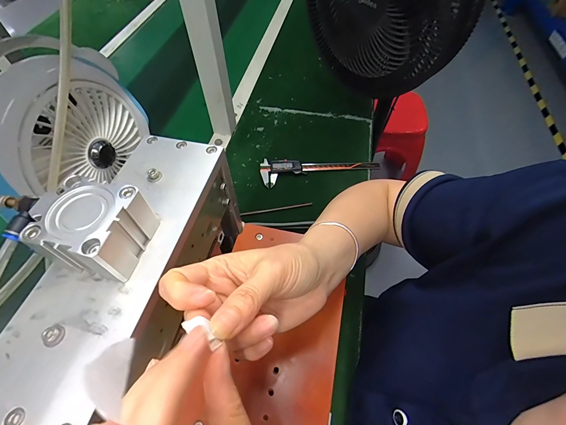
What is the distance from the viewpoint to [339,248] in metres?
0.259

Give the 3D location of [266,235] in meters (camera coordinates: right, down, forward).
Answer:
(-0.020, 0.029, 0.372)

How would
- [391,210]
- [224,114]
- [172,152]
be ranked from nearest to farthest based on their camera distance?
[172,152]
[391,210]
[224,114]

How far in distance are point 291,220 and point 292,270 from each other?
307mm

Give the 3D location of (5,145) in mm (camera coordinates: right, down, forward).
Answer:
(-307, -74, 324)

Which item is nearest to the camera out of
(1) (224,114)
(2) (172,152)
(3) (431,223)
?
(2) (172,152)

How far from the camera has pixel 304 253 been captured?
0.216 metres

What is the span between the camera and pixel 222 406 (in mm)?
134

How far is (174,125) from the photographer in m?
0.829

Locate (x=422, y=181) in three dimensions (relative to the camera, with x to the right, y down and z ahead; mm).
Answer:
(162, -36, 343)

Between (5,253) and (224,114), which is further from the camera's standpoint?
(224,114)

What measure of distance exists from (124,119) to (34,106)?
120 mm

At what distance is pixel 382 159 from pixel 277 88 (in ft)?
3.442

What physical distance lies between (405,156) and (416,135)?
11.5cm

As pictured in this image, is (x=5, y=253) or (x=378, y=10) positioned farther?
(x=378, y=10)

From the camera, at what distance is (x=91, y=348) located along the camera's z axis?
0.577 ft

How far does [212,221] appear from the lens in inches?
11.27

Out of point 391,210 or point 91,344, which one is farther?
point 391,210

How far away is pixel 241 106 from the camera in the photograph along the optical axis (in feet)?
2.251

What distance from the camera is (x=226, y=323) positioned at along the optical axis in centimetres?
15.1

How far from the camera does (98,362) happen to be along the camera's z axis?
9.0 centimetres

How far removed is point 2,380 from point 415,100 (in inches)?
50.88

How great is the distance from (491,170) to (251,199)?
2.312 meters
